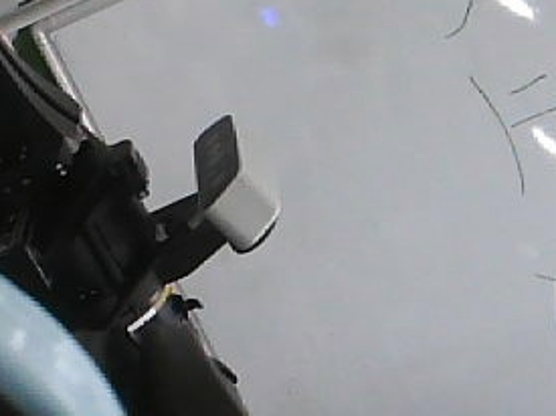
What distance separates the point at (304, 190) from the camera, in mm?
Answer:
I'd say 1236 millimeters.
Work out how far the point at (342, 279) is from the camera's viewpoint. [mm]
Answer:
It's roughly 1293 millimeters from the lens.
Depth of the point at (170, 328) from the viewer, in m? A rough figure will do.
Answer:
That's 0.12 meters.
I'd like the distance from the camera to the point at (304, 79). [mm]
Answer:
Depth: 1177 millimeters.
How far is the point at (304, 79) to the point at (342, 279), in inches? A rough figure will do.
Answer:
My estimate is 11 inches.
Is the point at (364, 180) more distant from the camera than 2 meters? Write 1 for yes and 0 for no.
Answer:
0
